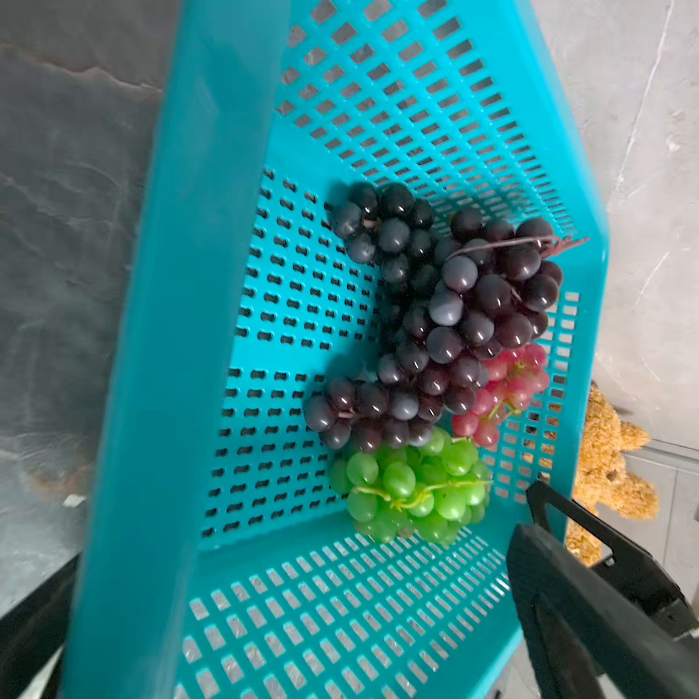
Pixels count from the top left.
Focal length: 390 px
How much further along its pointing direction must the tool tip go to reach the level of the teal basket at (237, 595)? 3.5 centimeters
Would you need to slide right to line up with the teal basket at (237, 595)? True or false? False
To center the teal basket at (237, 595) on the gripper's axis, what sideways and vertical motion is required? Left 3.5 centimeters and down 7.3 centimeters
